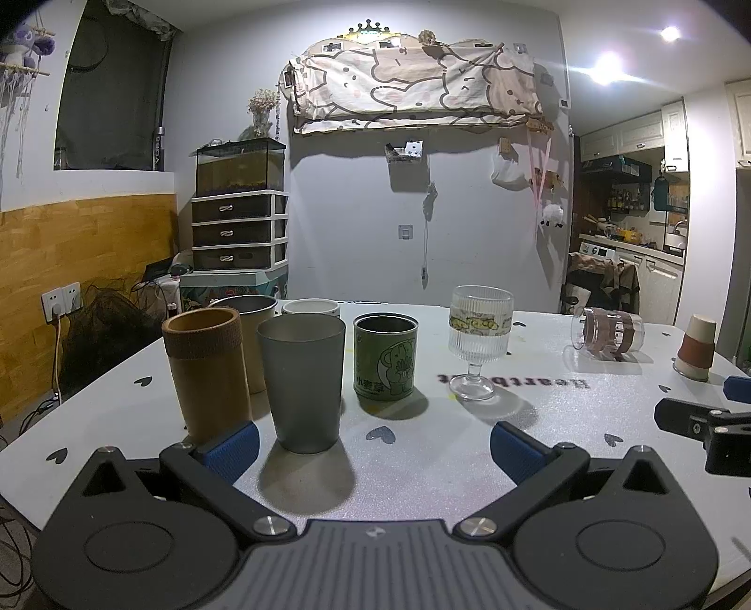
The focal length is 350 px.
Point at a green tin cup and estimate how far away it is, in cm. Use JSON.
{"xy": [384, 337], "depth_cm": 36.4}
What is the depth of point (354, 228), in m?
1.281
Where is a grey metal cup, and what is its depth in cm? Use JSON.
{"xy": [301, 346], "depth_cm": 25.5}
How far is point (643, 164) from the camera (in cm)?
203.0
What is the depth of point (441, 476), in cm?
27.3
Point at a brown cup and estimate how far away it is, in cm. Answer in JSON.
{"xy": [202, 339], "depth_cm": 25.1}
